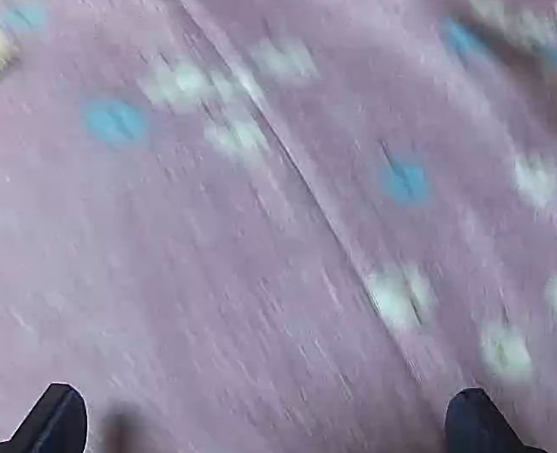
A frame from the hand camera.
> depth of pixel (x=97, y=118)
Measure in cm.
18.8 centimetres
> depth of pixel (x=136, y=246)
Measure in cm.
15.9 centimetres
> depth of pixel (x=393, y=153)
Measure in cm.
19.7 centimetres
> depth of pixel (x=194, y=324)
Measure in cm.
14.8 centimetres
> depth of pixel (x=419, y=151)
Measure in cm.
20.0 centimetres
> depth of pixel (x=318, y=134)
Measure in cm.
19.7 centimetres
